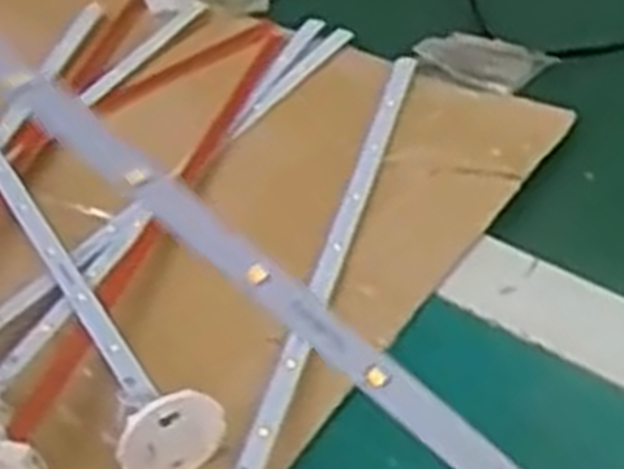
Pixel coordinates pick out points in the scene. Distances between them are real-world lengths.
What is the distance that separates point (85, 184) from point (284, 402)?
172 mm

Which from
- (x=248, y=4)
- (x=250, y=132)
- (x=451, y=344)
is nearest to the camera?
(x=451, y=344)

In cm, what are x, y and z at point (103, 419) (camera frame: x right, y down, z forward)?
(-7.8, 6.9, 48.5)

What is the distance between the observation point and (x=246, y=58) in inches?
25.88

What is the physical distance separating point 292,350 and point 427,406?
22.4cm

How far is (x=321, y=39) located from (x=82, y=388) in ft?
0.79

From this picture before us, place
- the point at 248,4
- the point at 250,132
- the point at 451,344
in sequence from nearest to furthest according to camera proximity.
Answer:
the point at 451,344, the point at 250,132, the point at 248,4

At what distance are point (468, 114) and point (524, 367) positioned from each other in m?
0.14

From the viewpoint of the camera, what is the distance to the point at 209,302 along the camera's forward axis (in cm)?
51.8

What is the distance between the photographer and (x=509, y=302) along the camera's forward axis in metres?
0.51

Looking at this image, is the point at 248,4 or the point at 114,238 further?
the point at 248,4

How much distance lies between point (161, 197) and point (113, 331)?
0.780 ft

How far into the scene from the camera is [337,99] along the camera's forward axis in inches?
25.19

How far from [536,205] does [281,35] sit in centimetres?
17.8

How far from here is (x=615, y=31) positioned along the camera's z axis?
62.9 centimetres

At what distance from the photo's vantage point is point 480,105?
1.925 feet

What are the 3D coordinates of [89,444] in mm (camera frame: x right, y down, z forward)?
(-81, 77, 473)

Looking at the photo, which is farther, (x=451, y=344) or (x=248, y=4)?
(x=248, y=4)

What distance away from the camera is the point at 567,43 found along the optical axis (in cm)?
63.1

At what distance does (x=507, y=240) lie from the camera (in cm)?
53.5

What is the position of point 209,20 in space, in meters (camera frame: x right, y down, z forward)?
(-0.054, -0.112, 0.683)

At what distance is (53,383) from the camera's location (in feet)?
1.63
